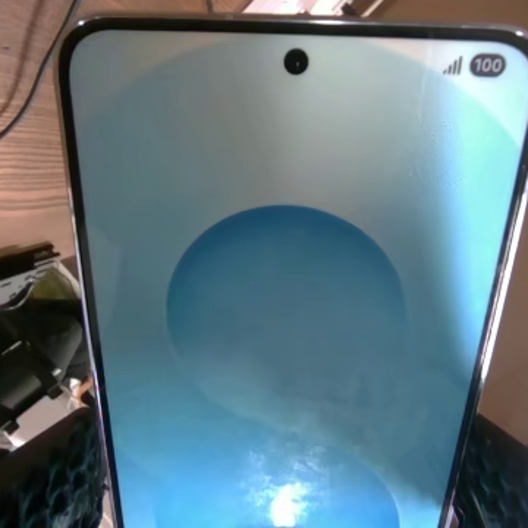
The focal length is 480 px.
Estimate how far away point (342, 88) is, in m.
0.070
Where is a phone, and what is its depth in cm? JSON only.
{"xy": [301, 151], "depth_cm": 7.3}
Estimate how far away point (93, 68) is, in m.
0.071
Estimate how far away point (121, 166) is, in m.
0.076
